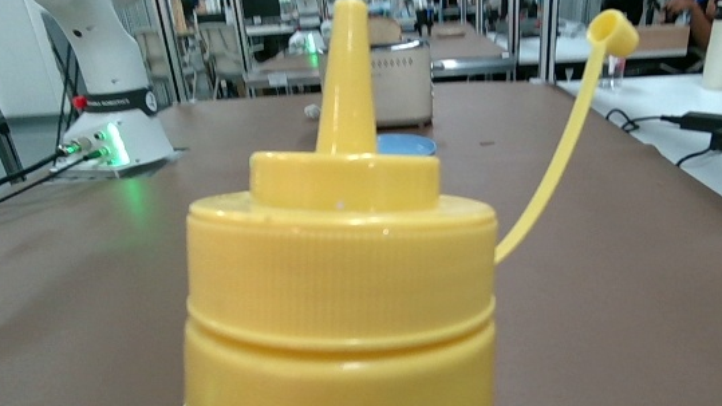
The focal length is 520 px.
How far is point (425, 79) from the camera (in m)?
1.119
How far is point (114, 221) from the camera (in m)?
0.767
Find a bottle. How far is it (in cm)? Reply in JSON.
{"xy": [340, 327], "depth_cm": 7.6}
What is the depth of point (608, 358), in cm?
42.6
